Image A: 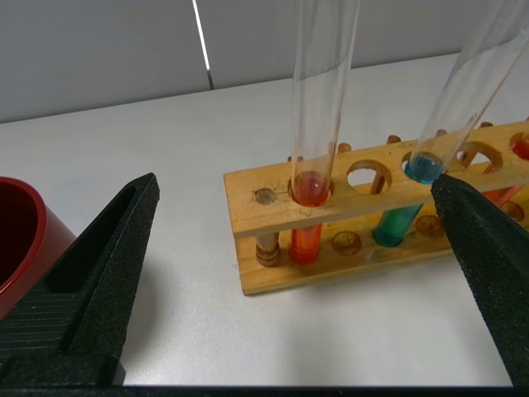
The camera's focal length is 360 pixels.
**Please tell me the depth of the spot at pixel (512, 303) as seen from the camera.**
8.1 centimetres

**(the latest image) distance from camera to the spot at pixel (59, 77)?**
32.9 centimetres

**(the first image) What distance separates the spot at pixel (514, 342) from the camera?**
8.1 centimetres

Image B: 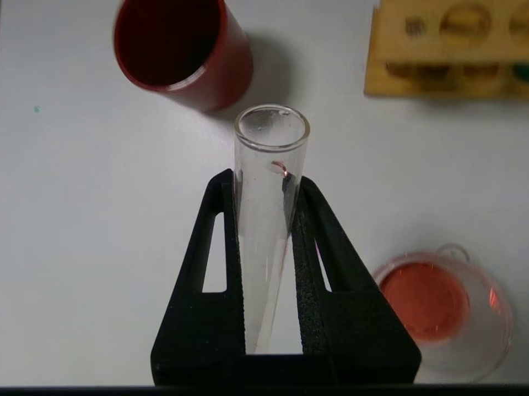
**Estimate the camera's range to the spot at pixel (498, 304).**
26.6 centimetres

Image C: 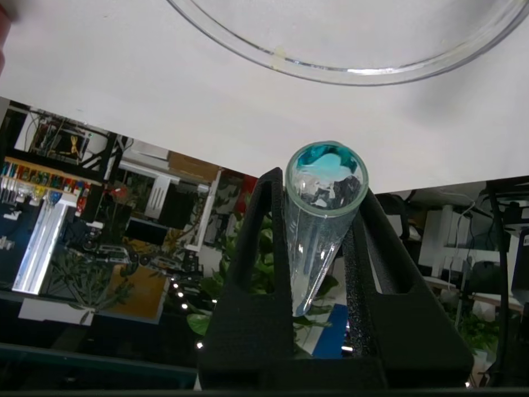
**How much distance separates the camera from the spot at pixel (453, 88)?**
17.9 centimetres

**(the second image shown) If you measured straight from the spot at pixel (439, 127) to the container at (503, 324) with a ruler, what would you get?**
14.8 centimetres

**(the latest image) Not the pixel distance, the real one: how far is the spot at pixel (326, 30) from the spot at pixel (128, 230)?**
273.8 centimetres

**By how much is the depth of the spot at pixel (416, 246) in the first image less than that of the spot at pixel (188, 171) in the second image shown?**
8.0 centimetres

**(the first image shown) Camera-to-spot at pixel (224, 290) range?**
24.4 centimetres

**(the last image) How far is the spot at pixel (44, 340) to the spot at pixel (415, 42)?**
423.3 centimetres

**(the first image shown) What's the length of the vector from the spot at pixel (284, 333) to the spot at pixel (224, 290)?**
4.9 centimetres

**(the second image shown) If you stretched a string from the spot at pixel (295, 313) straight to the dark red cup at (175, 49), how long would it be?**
24.1 centimetres

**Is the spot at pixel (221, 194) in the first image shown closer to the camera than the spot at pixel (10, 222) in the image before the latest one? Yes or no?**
yes

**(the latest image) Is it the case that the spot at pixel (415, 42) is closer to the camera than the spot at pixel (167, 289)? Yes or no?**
yes

